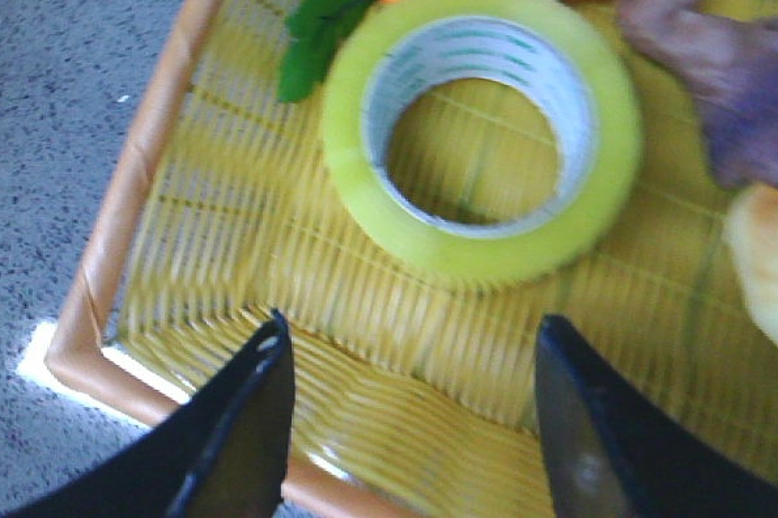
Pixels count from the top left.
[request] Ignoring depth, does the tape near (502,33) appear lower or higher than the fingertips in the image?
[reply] Higher
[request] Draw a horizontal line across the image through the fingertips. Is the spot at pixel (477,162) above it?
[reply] Yes
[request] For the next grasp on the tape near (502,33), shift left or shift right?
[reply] Right
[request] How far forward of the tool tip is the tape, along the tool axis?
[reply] About 5.9 inches
